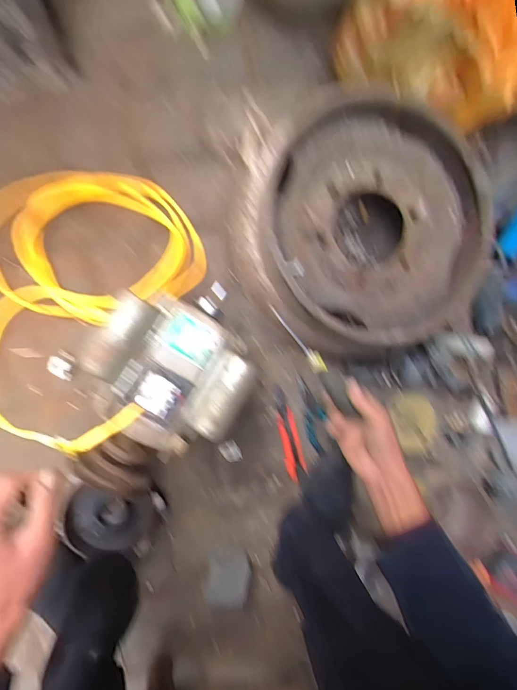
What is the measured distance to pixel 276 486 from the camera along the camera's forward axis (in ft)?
2.084

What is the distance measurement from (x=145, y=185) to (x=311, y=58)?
1.353ft

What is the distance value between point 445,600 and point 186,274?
583mm

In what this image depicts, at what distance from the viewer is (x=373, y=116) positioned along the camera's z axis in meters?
0.526

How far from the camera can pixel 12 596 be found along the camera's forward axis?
294mm

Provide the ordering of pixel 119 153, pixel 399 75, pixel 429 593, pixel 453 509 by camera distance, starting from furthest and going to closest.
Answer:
pixel 453 509
pixel 119 153
pixel 399 75
pixel 429 593

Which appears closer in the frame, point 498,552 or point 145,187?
point 145,187

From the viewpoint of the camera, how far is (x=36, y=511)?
31.0 cm

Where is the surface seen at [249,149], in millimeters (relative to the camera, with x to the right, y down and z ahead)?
(-17, -363, 605)

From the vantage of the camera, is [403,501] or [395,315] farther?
[395,315]

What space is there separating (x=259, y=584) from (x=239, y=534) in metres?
0.110

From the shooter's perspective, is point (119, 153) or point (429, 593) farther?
point (119, 153)

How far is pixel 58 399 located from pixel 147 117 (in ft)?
1.711

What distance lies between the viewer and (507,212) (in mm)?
636

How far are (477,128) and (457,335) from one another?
0.362m

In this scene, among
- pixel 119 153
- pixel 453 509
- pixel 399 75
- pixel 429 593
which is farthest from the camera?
pixel 453 509

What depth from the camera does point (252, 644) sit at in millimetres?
635

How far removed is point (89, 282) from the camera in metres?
0.572

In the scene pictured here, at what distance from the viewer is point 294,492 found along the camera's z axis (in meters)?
0.633

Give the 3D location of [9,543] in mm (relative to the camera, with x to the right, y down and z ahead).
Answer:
(-224, 178, 293)

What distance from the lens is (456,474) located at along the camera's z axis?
67.2 cm

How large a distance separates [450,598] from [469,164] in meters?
0.673

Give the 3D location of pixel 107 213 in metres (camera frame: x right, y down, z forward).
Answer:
(-0.262, -0.228, 0.567)
